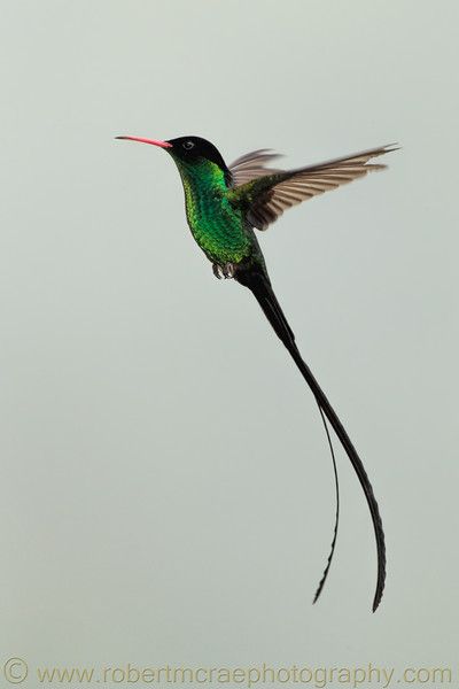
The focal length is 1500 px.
I'd like the distance from the camera to the hummingbird at <243, 260>. (Unit: inches) A rough figure will do.
23 inches from the camera.
